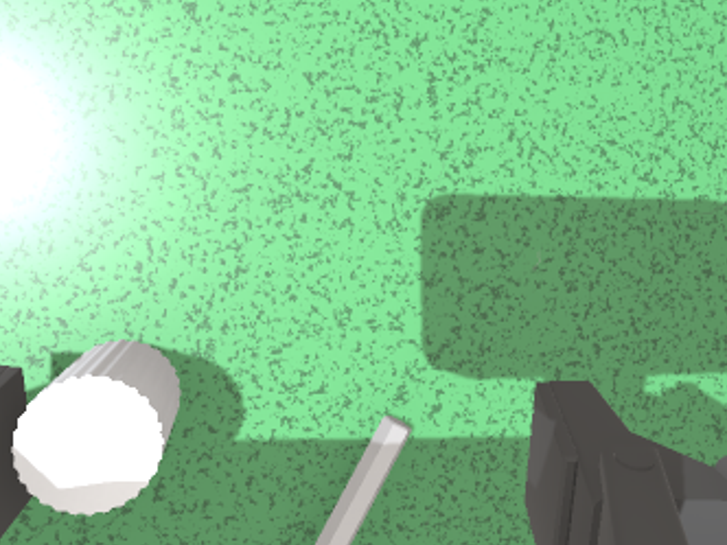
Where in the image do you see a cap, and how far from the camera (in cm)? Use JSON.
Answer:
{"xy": [97, 427], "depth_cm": 10.5}

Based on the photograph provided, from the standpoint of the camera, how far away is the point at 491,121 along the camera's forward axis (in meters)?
0.138

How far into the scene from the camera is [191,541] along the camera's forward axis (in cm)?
13.7

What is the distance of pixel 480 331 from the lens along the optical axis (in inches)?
5.58

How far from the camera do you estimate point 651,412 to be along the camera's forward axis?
0.490 feet

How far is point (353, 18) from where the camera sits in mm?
132

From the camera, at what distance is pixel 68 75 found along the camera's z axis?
0.126 m
